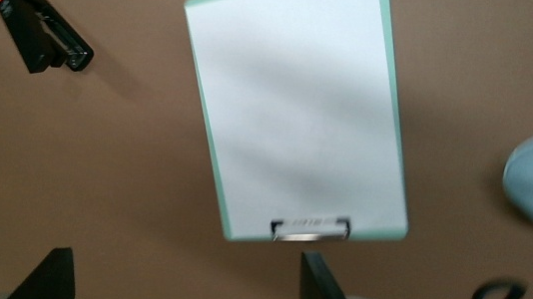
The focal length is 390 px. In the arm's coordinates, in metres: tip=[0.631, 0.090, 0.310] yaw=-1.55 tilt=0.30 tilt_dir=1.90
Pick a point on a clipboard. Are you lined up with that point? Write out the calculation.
Clipboard: pixel (291, 51)
Going straight down, the gripper lands at: (277, 119)
Gap right in the picture: about 0.015 m
Gap up in the picture: about 0.080 m
Picture right, in the arm's axes = (cos(yaw), sin(yaw)) = (cos(-1.55), sin(-1.55)) = (0.021, -1.000)
Picture up, in the arm's axes = (-sin(yaw), cos(yaw)) = (1.000, 0.021)
Move = gap right * picture right + gap up * picture up = 0.015 * (0.021, -1.000) + 0.080 * (1.000, 0.021) = (0.080, -0.013) m
New position = tip + move = (0.631, 0.090) + (0.080, -0.013) = (0.711, 0.077) m
Distance to move = sqrt(0.080^2 + (-0.013)^2) = 0.081 m
Lined up (within 0.02 m)? 0.081 >= 0.02, so no
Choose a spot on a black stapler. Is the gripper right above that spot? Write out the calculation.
Black stapler: pixel (46, 39)
Going straight down, the gripper lands at: (277, 119)
Gap right in the picture: about -0.264 m
Gap up in the picture: about 0.096 m
Picture right, in the arm's axes = (cos(yaw), sin(yaw)) = (cos(-1.55), sin(-1.55)) = (0.021, -1.000)
Picture up, in the arm's axes = (-sin(yaw), cos(yaw)) = (1.000, 0.021)
Move = gap right * picture right + gap up * picture up = -0.264 * (0.021, -1.000) + 0.096 * (1.000, 0.021) = (0.090, 0.266) m
New position = tip + move = (0.631, 0.090) + (0.090, 0.266) = (0.721, 0.356) m
Distance to move = sqrt(0.090^2 + 0.266^2) = 0.281 m
Lined up (within 0.02 m)? 0.281 >= 0.02, so no
